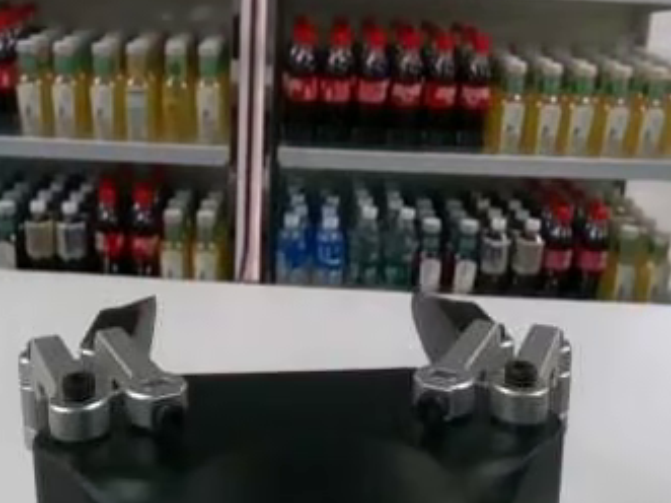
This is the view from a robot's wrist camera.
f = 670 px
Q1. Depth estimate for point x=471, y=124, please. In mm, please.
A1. 1422 mm

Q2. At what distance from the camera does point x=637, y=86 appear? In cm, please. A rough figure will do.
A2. 139 cm

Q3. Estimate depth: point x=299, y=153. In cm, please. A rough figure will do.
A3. 135 cm

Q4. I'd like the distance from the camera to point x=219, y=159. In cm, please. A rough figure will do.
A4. 137 cm

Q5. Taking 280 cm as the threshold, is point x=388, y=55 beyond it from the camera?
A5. no

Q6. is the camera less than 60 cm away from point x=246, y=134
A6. no

